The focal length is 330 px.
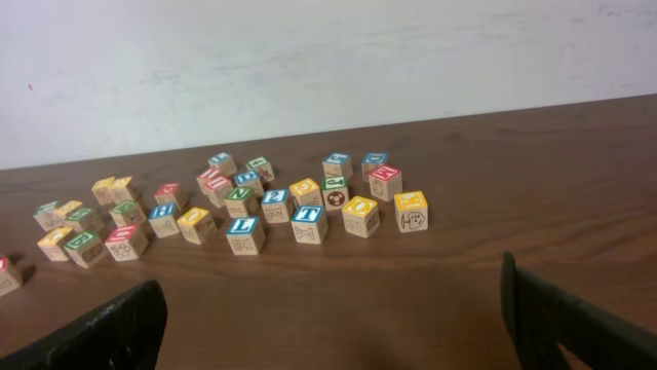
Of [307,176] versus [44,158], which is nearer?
[307,176]

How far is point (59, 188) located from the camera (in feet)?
2.049

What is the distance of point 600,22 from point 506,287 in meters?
0.595

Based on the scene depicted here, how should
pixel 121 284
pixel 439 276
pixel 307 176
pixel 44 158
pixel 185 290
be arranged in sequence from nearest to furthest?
pixel 439 276, pixel 185 290, pixel 121 284, pixel 307 176, pixel 44 158

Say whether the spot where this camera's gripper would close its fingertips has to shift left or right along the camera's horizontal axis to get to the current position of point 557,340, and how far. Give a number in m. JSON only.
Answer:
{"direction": "right", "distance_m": 0.052}

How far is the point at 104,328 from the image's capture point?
7.1cm

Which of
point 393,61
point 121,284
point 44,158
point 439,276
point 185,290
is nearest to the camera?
point 439,276

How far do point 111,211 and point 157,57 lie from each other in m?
0.301

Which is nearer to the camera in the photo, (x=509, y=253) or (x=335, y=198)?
(x=509, y=253)

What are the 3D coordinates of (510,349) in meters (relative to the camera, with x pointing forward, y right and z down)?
(0.236, 0.133, 0.119)

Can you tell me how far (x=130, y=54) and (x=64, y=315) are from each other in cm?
45.6

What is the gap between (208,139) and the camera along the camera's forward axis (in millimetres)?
670

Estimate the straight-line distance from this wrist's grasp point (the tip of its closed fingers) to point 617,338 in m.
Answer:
0.064

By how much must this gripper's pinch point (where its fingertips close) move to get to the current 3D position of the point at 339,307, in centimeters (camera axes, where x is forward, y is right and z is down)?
(19.8, 1.3, 7.4)

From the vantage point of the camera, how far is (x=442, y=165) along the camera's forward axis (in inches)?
18.07

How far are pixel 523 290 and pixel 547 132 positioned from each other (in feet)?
1.645

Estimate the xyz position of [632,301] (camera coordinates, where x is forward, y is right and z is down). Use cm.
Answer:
(25.1, 23.3, 9.0)

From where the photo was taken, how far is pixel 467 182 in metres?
0.416

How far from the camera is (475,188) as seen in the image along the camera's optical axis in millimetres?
403

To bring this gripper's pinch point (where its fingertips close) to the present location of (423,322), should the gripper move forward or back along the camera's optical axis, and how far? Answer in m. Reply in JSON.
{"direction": "forward", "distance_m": 0.172}

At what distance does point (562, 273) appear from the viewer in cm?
28.1

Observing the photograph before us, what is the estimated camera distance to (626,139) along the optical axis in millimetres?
436

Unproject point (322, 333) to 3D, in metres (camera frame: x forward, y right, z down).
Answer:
(0.273, -0.002, 0.123)

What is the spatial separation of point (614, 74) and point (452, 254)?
0.458m

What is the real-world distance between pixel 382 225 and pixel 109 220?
1.314 ft

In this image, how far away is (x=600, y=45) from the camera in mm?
503

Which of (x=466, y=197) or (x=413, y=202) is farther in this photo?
(x=466, y=197)
